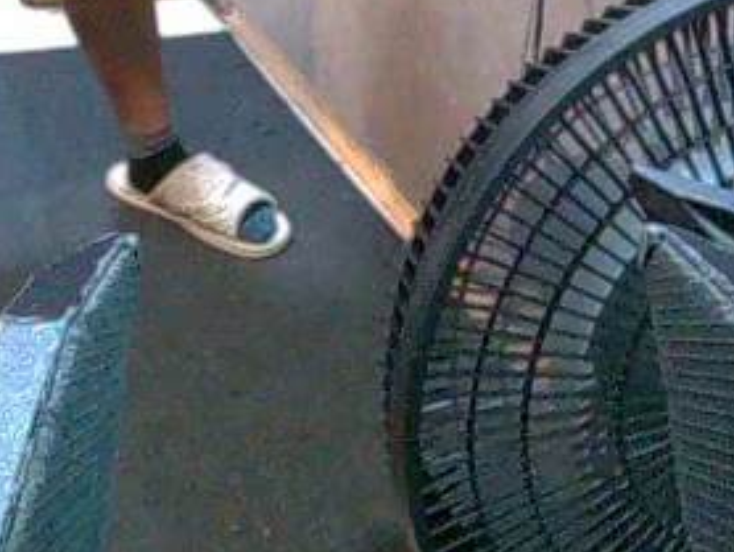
1. Distance of pixel (138, 114) from the lens (meters)?
1.265 m
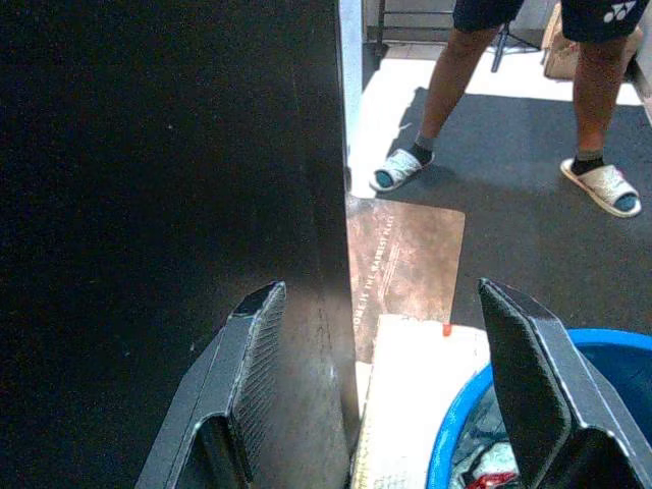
2. Distance of pixel (446, 252) from the lens (meters)?
1.092 m
